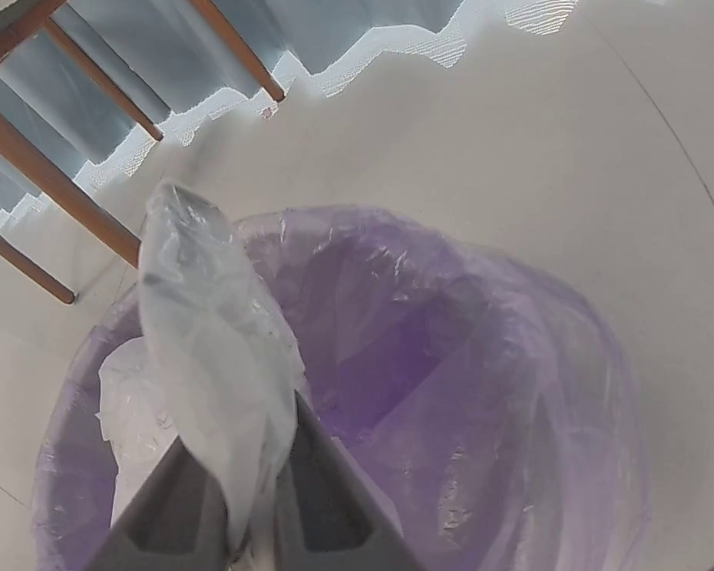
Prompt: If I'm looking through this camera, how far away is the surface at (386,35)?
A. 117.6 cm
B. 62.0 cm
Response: B

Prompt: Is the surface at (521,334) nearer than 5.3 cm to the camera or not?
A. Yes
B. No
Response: B

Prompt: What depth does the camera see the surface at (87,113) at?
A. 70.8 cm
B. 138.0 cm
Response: A

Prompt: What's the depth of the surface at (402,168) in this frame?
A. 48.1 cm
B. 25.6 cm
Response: A

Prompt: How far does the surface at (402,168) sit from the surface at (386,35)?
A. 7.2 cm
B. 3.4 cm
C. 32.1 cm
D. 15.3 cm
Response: C

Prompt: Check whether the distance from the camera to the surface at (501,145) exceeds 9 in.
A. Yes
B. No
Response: A

